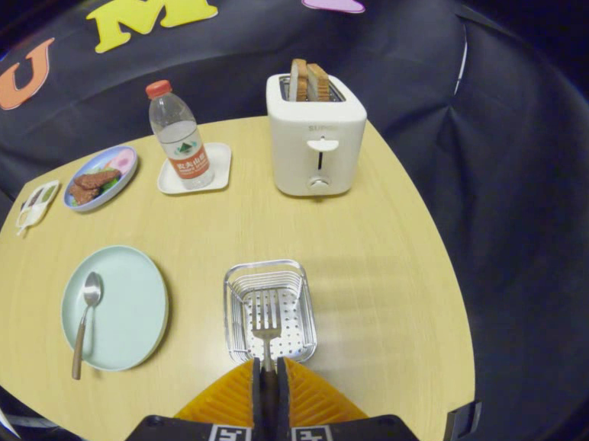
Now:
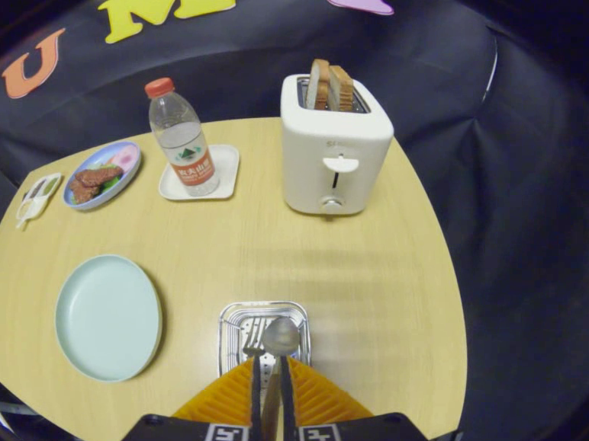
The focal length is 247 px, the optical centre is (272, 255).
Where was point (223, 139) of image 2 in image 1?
[215, 138]
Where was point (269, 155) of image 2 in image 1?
[259, 150]
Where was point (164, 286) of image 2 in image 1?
[168, 272]
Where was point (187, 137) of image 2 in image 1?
[184, 133]
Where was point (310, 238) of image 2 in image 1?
[302, 219]
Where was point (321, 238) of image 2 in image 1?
[313, 218]
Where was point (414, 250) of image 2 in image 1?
[402, 225]
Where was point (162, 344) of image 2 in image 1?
[168, 329]
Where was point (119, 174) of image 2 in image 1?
[117, 175]
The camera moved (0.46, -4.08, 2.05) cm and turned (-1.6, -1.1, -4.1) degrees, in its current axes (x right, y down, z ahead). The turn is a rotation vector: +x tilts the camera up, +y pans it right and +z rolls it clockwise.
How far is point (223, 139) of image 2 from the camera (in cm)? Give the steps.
In image 1: (215, 138)
Lens distortion: too large to triangulate
Depth ≈ 45.5 cm
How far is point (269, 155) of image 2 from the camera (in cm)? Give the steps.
In image 1: (259, 150)
Lens distortion: too large to triangulate
Depth ≈ 41.9 cm
